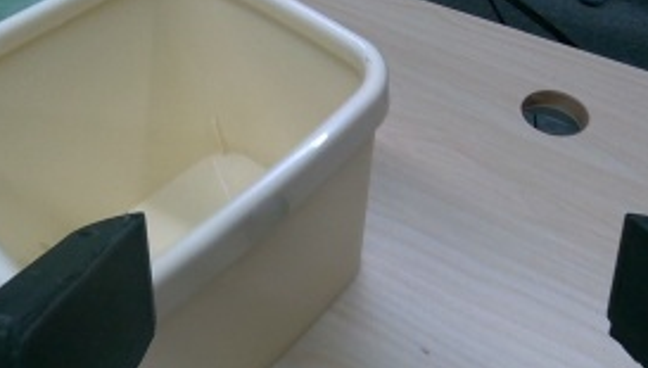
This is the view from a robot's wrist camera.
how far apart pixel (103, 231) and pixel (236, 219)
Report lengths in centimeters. The 3D distance between pixel (103, 231) and pixel (236, 219) comes to 8.9 cm.
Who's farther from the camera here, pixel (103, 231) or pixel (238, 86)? From the camera's viewpoint, the farther of pixel (103, 231) and pixel (238, 86) is pixel (238, 86).
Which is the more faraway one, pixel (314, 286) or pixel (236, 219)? As for pixel (314, 286) and pixel (236, 219), the farther away is pixel (314, 286).
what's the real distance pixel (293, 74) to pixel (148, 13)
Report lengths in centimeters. The segment joining pixel (293, 74) and pixel (148, 13) has a length of 8.3 cm.
